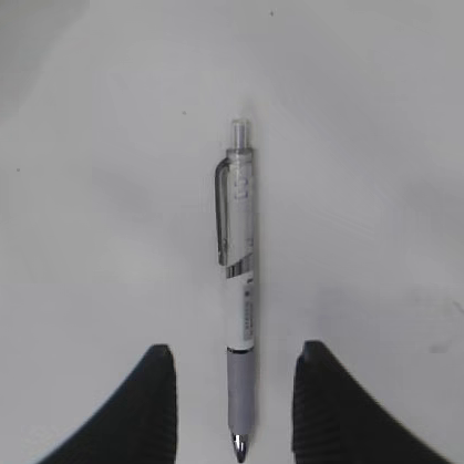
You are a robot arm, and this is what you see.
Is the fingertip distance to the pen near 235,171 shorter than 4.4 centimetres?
No.
